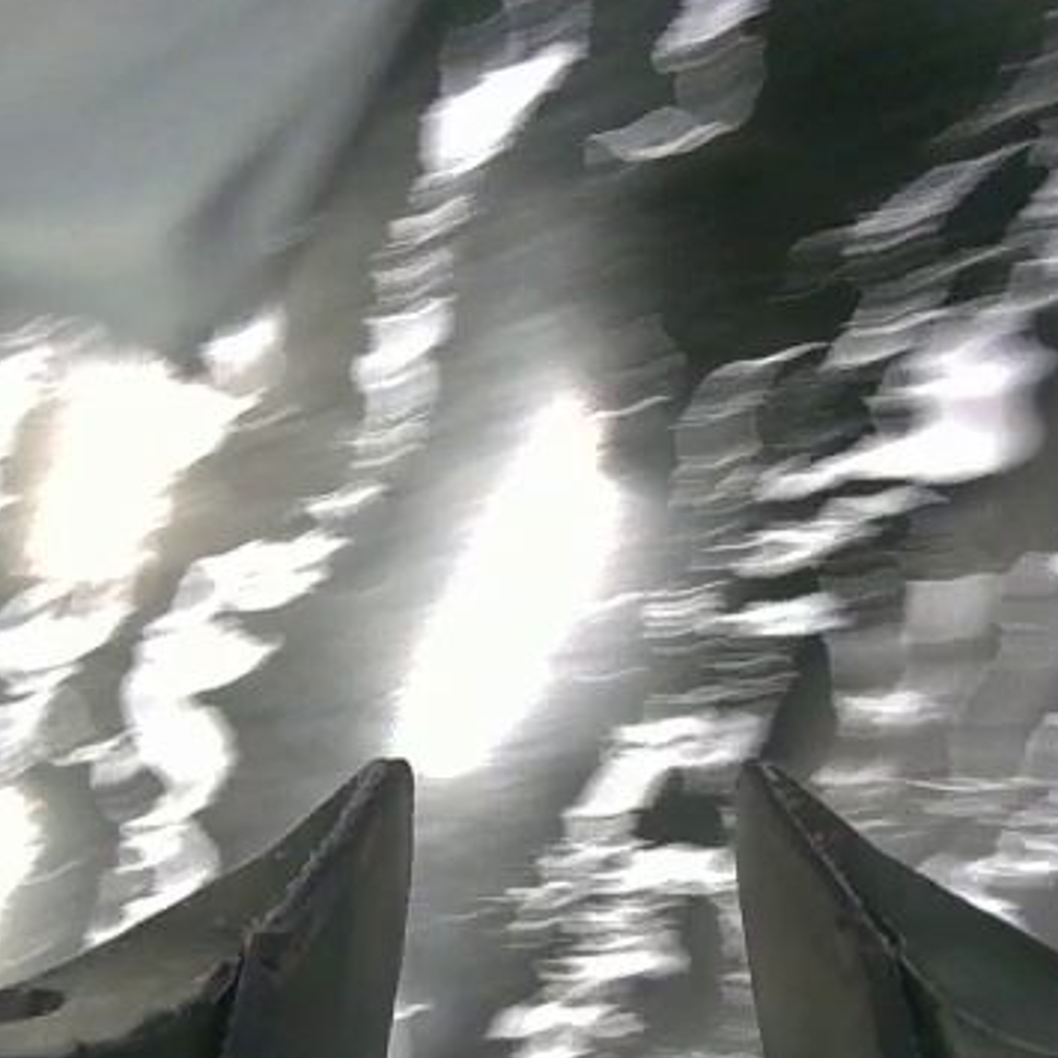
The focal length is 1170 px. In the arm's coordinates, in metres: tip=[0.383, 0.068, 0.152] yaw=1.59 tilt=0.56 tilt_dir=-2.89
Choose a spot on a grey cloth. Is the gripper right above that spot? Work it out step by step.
Grey cloth: pixel (99, 99)
Going straight down, the gripper lands at: (662, 526)
Offset right in the image ≈ -0.130 m
Offset up in the image ≈ 0.099 m
Image right, in the arm's axes = (cos(yaw), sin(yaw)) = (cos(1.59), sin(1.59)) = (-0.019, 1.000)
Image up, in the arm's axes = (-sin(yaw), cos(yaw)) = (-1.000, -0.019)
Move = offset right × image right + offset up × image up = -0.130 × (-0.019, 1.000) + 0.099 × (-1.000, -0.019) = (-0.097, -0.132) m
Goal = tip + move = (0.383, 0.068) + (-0.097, -0.132) = (0.286, -0.064) m
Length of the move = √((-0.097)² + (-0.132)²) = 0.164 m
Lined up (within 0.02 m)? 0.164 ≥ 0.02, so no
